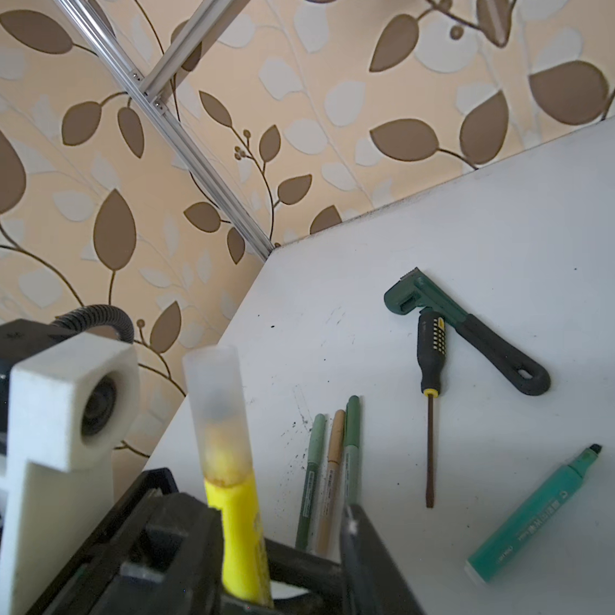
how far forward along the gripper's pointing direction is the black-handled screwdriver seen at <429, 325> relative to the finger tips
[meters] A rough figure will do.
0.28 m

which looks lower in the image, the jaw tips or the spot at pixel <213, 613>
the spot at pixel <213, 613>

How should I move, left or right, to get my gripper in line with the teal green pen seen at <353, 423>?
right

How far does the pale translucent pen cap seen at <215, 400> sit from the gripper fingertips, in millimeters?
34 mm

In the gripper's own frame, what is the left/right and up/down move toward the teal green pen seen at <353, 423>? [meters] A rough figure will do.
right by 0.08 m, down by 0.18 m

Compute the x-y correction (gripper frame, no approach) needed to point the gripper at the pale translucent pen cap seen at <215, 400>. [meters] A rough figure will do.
left by 0.02 m, up by 0.02 m

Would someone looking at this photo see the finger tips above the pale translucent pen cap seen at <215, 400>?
no

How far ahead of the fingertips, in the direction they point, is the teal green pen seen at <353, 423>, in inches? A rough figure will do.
9 in

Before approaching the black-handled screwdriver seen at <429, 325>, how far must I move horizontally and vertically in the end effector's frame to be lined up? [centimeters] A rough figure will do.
right by 16 cm, down by 10 cm

